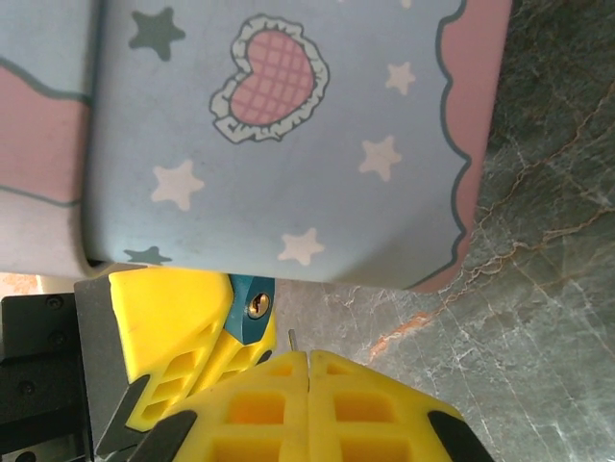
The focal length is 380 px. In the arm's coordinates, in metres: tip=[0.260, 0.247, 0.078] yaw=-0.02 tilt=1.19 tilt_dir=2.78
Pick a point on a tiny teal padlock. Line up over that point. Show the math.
Tiny teal padlock: at (252, 308)
Where the gripper would land: (498, 328)
Gap right in the picture: about -0.025 m
Gap up in the picture: about 0.008 m
Picture right, in the arm's axes = (cos(yaw), sin(yaw)) = (cos(-0.02), sin(-0.02)) = (1.000, -0.020)
Picture up, in the arm's axes = (-sin(yaw), cos(yaw)) = (0.020, 1.000)
Move = gap right * picture right + gap up * picture up = -0.025 * (1.000, -0.020) + 0.008 * (0.020, 1.000) = (-0.025, 0.009) m
New position = tip + move = (0.260, 0.247) + (-0.025, 0.009) = (0.235, 0.256) m
Distance to move = sqrt((-0.025)^2 + 0.009^2) = 0.027 m
Lined up to begin with (within 0.02 m)? 0.027 >= 0.02, so no
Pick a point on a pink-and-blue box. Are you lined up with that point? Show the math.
Pink-and-blue box: at (289, 126)
Where the gripper would land: (498, 328)
Gap right in the picture: about 0.027 m (measured in the arm's xy plane; from this camera angle, the point appears left of the landing spot)
Gap up in the picture: about 0.055 m
Picture right, in the arm's axes = (cos(yaw), sin(yaw)) = (cos(-0.02), sin(-0.02)) = (1.000, -0.020)
Picture up, in the arm's axes = (-sin(yaw), cos(yaw)) = (0.020, 1.000)
Move = gap right * picture right + gap up * picture up = 0.027 * (1.000, -0.020) + 0.055 * (0.020, 1.000) = (0.028, 0.054) m
New position = tip + move = (0.260, 0.247) + (0.028, 0.054) = (0.288, 0.301) m
Distance to move = sqrt(0.028^2 + 0.054^2) = 0.061 m
Lined up (within 0.02 m)? 0.061 >= 0.02, so no
